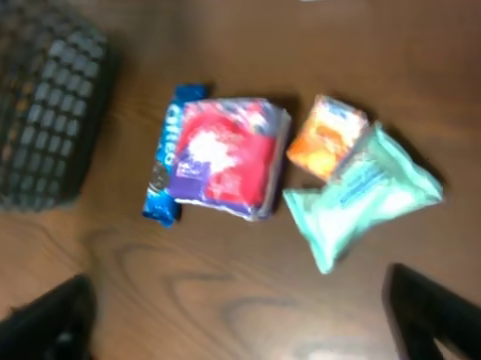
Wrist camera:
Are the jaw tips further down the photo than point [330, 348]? no
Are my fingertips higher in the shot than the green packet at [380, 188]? no
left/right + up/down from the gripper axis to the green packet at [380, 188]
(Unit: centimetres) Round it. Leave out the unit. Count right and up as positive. [12, -5]
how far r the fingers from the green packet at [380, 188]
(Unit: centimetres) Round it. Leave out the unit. 22
